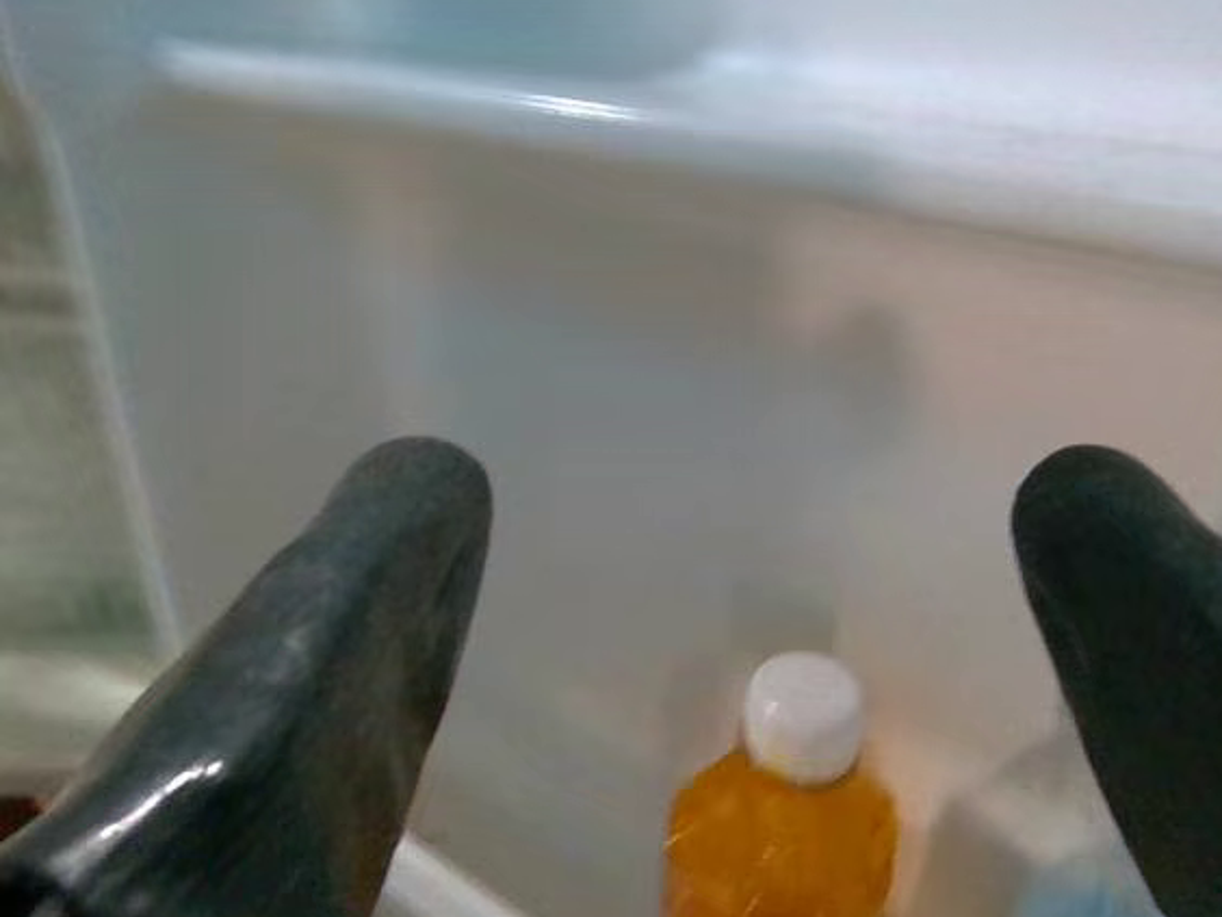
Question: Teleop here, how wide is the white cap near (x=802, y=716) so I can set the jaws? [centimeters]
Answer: about 2.9 cm

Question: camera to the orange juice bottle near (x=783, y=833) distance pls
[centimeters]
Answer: about 21.3 cm

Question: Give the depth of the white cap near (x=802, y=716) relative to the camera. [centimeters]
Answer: about 21.3 cm

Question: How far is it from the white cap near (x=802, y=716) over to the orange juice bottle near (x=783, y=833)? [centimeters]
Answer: about 2.9 cm

